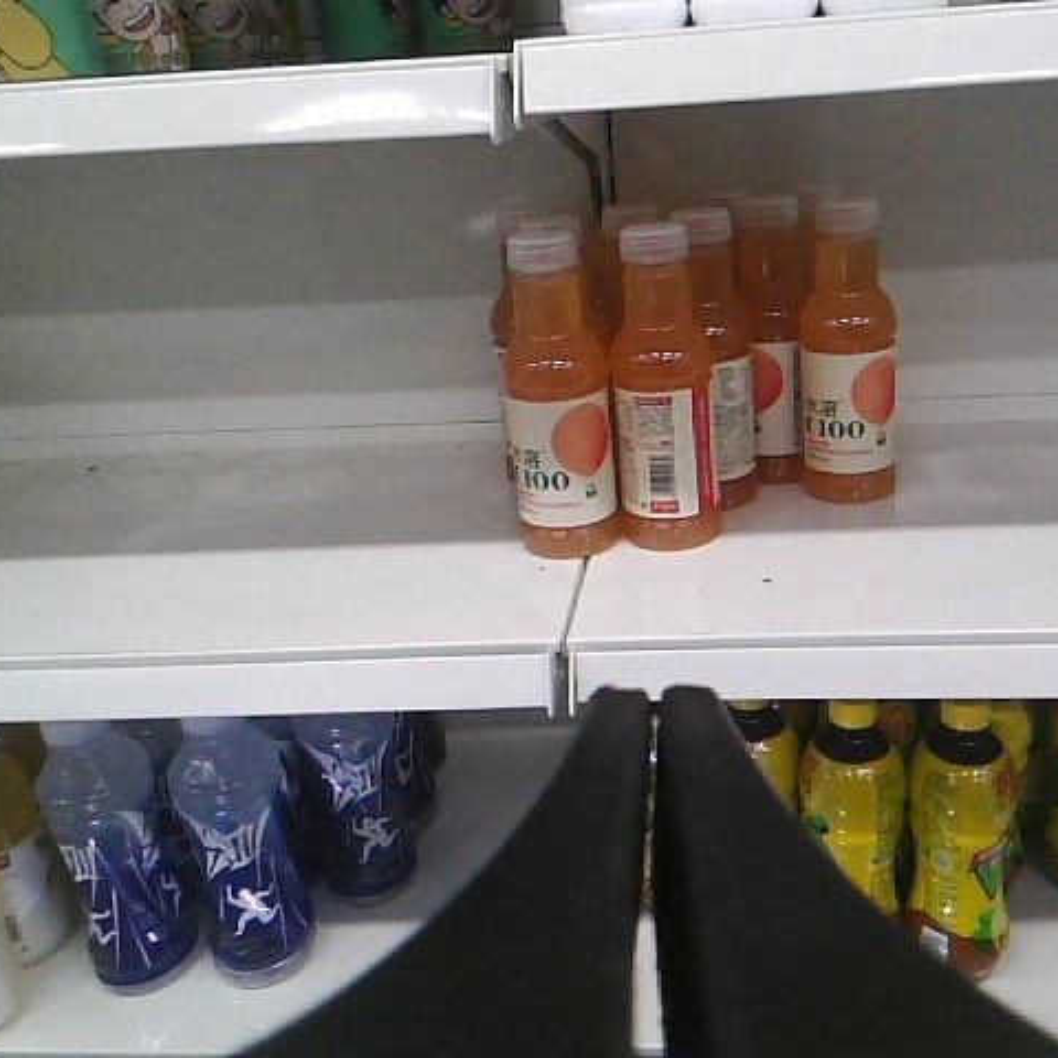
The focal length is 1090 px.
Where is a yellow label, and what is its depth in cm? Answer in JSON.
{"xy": [962, 805], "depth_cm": 66.9}
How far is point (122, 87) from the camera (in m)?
0.471
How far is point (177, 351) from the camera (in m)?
0.893
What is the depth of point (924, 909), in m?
0.711
